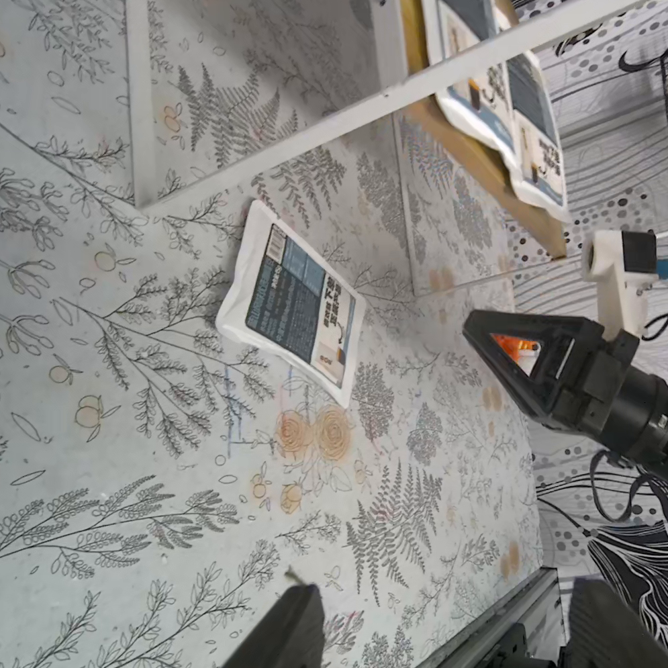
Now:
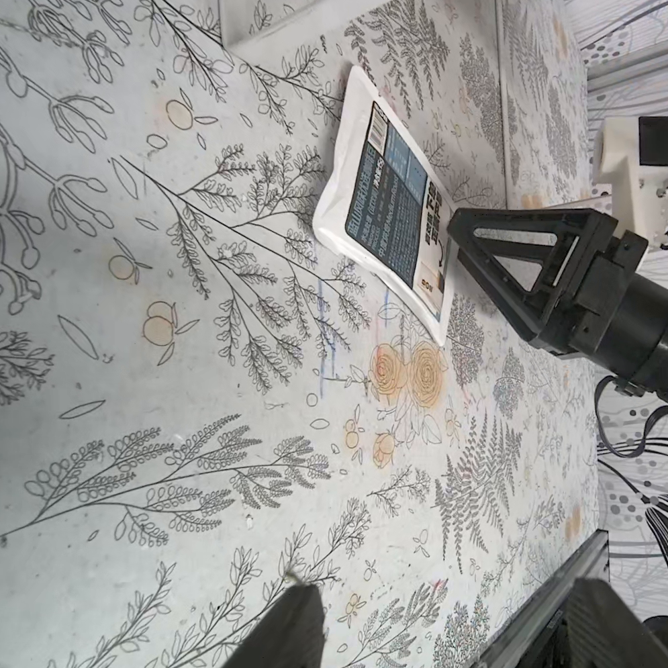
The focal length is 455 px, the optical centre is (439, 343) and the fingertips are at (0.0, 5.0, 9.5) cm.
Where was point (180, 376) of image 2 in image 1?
[104, 449]
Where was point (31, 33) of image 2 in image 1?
out of view
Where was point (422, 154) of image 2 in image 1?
[320, 256]
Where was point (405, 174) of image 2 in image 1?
[302, 274]
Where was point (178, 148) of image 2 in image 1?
[104, 285]
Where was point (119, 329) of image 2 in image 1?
[57, 418]
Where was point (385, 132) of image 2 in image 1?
[282, 245]
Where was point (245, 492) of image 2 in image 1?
[160, 536]
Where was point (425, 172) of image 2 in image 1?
[323, 270]
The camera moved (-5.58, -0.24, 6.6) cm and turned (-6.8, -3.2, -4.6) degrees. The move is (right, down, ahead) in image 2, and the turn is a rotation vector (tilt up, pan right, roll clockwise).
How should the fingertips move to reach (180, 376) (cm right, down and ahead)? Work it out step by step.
Same point in image 1: (104, 449)
Lens distortion: small
Without the rotation = (104, 449) rotated by (6.8, 3.2, 4.6) degrees = (142, 366)
Disparity in x = 142 - 180 = -38 px
Pixels from centre = 142 - 439 = -297 px
Depth = (focal length * move right - pixels from centre * move ahead) / disparity = (455 * (-5.58) - (-297) * 6.6) / (-38) = (-2538.9 - (-1960.2)) / (-38) = -578.7 / (-38) = 15.2 cm
Right of the camera = (x - centre x) * depth / focal length = (180 - 439) * 15.2 / 455 = -8.7 cm
Down from the camera = (y - centre y) * depth / focal length = (376 - 343) * 15.2 / 455 = 1.1 cm
From the fingertips = (right, down, depth) - fingertips = (-8.7, 1.1, 15.2) - (0.0, 5.0, 9.5) = (-8.7, -3.9, 5.7) cm
Between the fingers? no
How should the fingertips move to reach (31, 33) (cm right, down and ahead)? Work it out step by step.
Same point in image 1: out of view, so can't triangulate
Depth ≈ 12.2 cm
Right of the camera ≈ -11.0 cm
Down from the camera ≈ -7.8 cm
From the fingertips = (right, down, depth) - fingertips = (-11.0, -7.8, 12.2) - (0.0, 5.0, 9.5) = (-11.0, -12.8, 2.7) cm
Between the fingers? no
